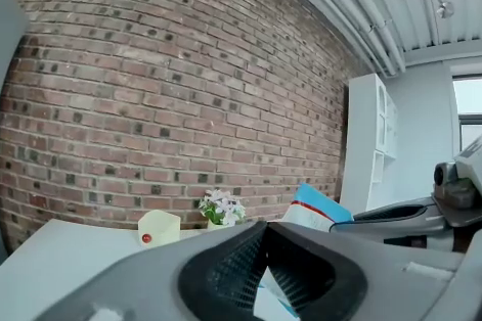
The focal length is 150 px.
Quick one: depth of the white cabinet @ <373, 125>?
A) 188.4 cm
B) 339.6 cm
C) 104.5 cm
C
